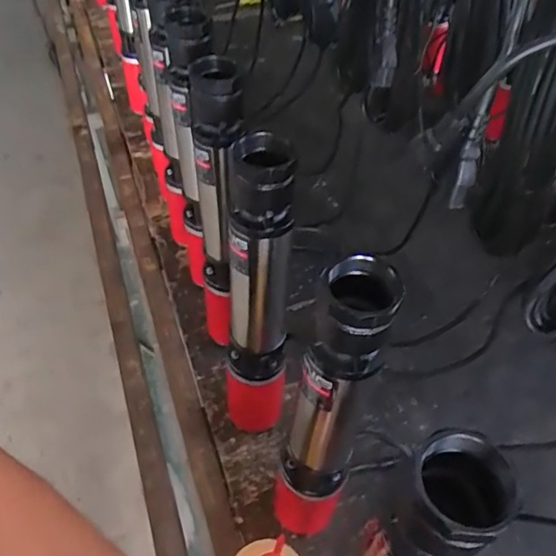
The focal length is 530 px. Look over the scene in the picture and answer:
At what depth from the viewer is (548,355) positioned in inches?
33.34

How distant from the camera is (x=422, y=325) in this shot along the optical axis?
2.862 feet

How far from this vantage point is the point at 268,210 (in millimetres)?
465

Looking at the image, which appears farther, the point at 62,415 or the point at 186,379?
the point at 62,415

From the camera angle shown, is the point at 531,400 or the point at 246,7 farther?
the point at 246,7

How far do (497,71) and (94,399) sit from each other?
169.9 cm

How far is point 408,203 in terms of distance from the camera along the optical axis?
994 millimetres

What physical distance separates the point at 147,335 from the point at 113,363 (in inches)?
5.70

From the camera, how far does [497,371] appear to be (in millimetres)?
835

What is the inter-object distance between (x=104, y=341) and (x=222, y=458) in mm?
1170

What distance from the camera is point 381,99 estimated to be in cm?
64.4

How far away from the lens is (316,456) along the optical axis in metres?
0.525

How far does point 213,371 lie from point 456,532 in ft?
1.912

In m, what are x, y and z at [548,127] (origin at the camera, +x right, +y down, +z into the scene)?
(0.210, -0.116, 0.414)

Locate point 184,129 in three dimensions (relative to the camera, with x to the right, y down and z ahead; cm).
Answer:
(-12.1, -19.0, 69.4)

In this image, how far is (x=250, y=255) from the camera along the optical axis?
1.642 ft

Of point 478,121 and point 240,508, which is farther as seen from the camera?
point 240,508

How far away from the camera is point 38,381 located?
5.773 feet

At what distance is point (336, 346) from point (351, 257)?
0.067m

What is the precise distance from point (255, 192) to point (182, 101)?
0.285m

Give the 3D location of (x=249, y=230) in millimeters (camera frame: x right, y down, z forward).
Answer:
(-26, -42, 479)

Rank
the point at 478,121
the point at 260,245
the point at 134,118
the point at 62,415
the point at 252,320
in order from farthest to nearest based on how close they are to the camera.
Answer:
the point at 62,415
the point at 134,118
the point at 252,320
the point at 260,245
the point at 478,121

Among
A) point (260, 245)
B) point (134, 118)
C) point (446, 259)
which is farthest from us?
point (134, 118)
